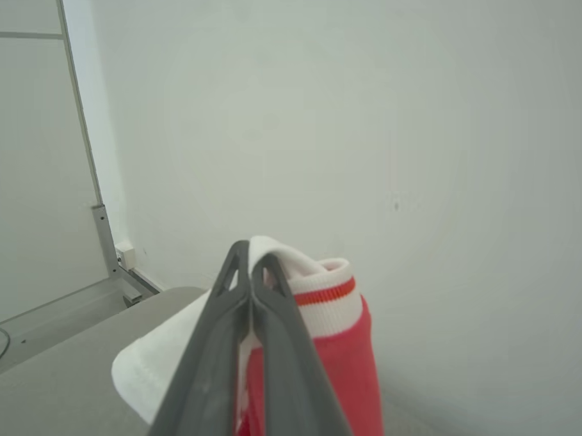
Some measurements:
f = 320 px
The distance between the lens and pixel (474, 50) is 398mm.
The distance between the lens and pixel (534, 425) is 432mm.
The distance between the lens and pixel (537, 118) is 374mm.
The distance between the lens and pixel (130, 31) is 840mm.
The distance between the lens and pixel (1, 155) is 793mm.
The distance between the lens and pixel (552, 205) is 380mm.
